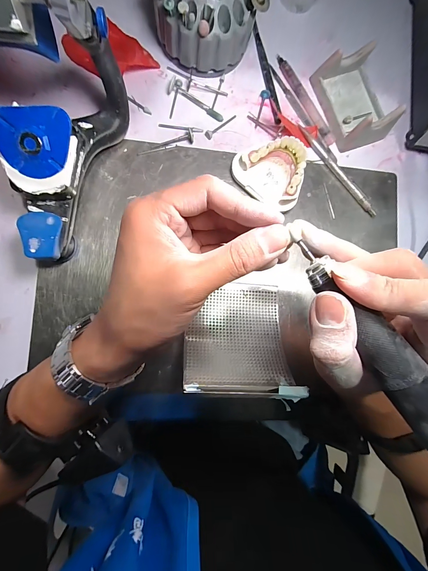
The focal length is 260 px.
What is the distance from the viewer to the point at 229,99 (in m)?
0.298

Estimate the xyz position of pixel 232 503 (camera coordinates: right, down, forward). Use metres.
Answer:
(0.023, 0.277, 0.327)

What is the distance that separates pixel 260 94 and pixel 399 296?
29.4 centimetres

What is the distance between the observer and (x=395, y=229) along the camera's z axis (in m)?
0.313

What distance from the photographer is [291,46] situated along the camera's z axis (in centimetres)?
31.0

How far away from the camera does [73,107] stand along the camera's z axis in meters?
0.278

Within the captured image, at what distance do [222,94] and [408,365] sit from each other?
0.322 metres

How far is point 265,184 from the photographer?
0.284 metres

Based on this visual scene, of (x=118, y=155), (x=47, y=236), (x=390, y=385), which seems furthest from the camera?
(x=118, y=155)

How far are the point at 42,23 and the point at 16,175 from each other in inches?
4.32

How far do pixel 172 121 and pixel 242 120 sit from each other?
81 millimetres

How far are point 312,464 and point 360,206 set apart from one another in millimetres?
401

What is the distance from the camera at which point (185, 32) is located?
25.0 cm

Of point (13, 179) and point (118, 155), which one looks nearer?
point (13, 179)

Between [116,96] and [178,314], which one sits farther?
[116,96]

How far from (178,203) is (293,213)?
19.6 cm

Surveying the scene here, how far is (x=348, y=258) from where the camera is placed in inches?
5.90

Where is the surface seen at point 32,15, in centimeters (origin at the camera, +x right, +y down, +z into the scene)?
(-12.7, -18.8, 17.9)

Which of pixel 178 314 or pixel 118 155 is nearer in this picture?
pixel 178 314

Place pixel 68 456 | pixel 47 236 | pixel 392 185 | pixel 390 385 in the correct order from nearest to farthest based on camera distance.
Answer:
1. pixel 390 385
2. pixel 68 456
3. pixel 47 236
4. pixel 392 185

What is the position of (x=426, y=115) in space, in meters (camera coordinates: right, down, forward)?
(0.244, -0.196, 0.296)

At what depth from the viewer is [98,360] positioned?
0.151m

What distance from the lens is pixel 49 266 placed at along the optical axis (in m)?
0.260
